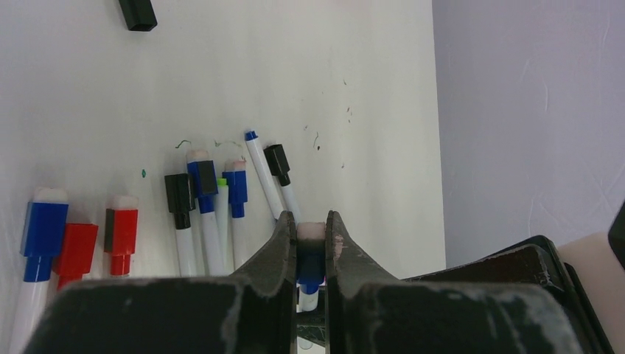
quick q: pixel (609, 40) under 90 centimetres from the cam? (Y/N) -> Y
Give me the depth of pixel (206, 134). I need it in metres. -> 0.215 metres from the camera.
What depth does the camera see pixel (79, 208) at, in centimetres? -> Maybe 15.8 centimetres.
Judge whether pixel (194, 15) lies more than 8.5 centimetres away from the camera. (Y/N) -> Y
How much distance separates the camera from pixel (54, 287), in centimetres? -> Roughly 14.8 centimetres from the viewpoint.
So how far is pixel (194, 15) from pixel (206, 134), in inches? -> I'd say 3.1 inches.
